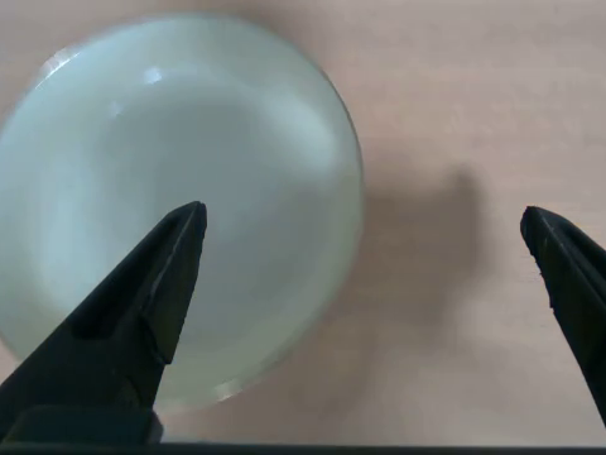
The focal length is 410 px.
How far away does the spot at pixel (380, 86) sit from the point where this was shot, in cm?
The spot at pixel (380, 86) appears at a camera distance of 20.0 cm.

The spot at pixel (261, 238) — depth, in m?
The depth of the spot at pixel (261, 238) is 0.194 m.

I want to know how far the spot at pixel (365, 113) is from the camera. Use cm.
The distance from the camera to the spot at pixel (365, 113) is 20.1 cm.

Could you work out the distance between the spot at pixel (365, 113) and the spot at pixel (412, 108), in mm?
A straight line from the spot at pixel (365, 113) to the spot at pixel (412, 108) would be 23 mm long.

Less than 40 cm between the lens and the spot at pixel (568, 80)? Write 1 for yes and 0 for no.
1

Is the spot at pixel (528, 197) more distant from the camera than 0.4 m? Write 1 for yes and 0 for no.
0

